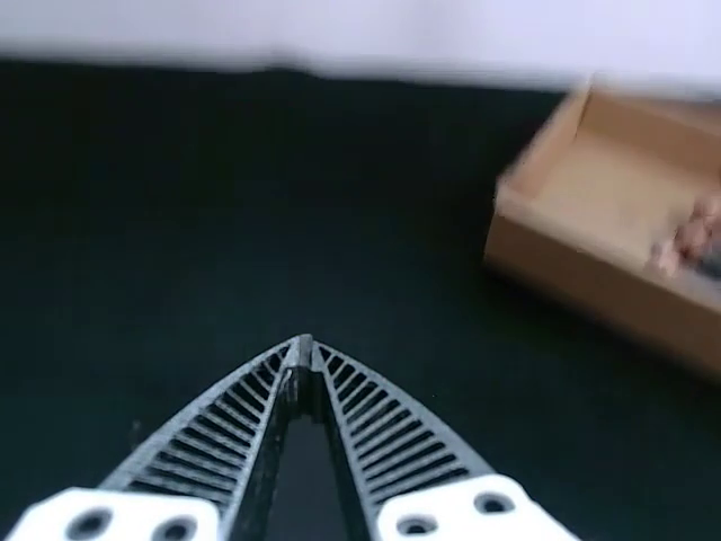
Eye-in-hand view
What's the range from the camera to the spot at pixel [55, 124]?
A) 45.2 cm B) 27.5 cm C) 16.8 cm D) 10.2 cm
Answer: A) 45.2 cm
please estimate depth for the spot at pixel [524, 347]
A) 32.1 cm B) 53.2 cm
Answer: A) 32.1 cm
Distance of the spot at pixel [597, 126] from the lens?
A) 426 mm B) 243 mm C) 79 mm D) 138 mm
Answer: A) 426 mm
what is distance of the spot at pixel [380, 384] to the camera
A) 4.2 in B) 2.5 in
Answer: A) 4.2 in
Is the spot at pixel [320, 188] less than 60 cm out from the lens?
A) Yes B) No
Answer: A) Yes
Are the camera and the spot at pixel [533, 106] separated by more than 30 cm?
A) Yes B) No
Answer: A) Yes
